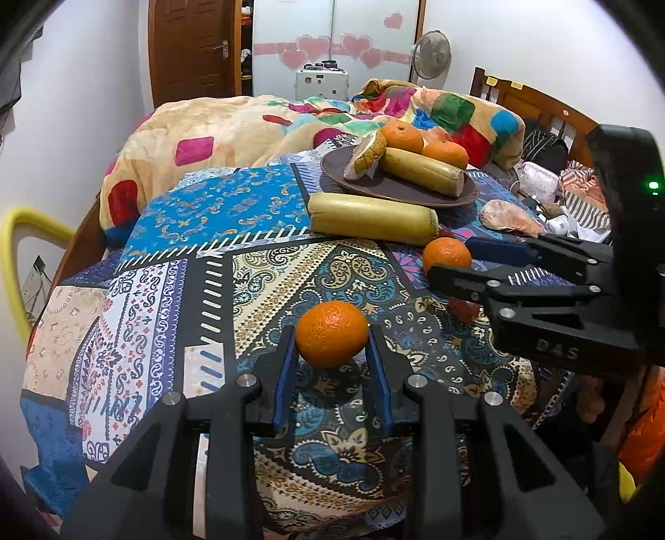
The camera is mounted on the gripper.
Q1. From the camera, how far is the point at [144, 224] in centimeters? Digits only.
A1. 22.9

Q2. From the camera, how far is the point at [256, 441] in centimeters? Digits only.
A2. 9.7

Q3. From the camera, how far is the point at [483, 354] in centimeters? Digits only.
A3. 13.1

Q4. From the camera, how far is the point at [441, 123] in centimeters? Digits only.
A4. 68.0

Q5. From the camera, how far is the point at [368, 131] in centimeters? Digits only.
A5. 56.5

